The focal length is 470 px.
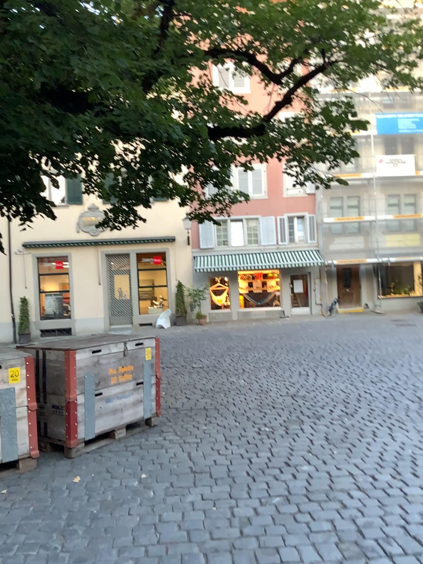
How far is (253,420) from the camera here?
15.8 ft

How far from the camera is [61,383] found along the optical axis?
4.21 meters

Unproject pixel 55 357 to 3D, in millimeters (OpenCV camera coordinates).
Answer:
(-1422, 742, 4273)

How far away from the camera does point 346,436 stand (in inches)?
167

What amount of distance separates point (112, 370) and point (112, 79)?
264cm

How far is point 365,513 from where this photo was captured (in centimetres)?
289

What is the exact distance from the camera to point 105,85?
361 centimetres

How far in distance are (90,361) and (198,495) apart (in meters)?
1.69

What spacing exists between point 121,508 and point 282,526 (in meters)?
1.05

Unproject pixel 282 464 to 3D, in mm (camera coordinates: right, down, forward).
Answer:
(563, 1488, 3678)

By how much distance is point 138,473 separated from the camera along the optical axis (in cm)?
361

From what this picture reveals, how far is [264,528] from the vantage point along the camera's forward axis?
2766 mm

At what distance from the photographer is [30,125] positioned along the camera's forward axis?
4.02m

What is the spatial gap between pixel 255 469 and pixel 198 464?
0.47m

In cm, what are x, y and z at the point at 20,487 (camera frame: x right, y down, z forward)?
(-141, 156, 346)

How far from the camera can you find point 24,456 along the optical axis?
3.80 m
